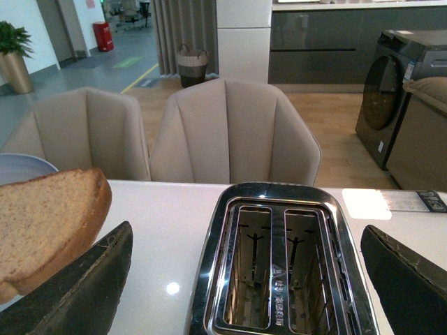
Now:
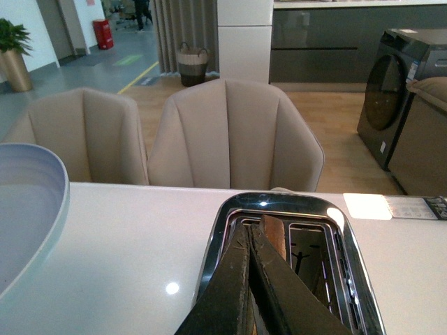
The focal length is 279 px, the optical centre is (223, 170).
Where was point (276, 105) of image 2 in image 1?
[275, 104]
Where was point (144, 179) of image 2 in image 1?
[147, 175]
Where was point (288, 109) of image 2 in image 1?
[286, 108]
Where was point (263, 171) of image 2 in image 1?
[262, 168]
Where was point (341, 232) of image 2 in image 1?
[334, 217]
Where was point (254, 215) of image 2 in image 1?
[252, 202]
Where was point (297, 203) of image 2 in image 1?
[292, 191]
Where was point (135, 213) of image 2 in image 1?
[137, 208]
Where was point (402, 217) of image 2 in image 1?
[396, 210]
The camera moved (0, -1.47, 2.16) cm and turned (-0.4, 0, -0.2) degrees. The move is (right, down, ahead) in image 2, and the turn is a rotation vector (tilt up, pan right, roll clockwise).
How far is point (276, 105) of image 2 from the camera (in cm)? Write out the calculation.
In image 1: (275, 104)
Lens distortion: small
With the camera's turn undone = (275, 104) rotated by (0.4, 0, 0.2) degrees = (275, 102)
Parallax in y = 102 - 105 = -3 px, too small to triangulate
Depth ≈ 83.2 cm
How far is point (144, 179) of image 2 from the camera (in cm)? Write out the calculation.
In image 1: (147, 175)
Lens distortion: small
With the camera's turn undone = (147, 175) rotated by (0.4, 0, 0.2) degrees = (147, 173)
Parallax in y = 173 - 179 = -6 px, too small to triangulate
Depth ≈ 73.6 cm
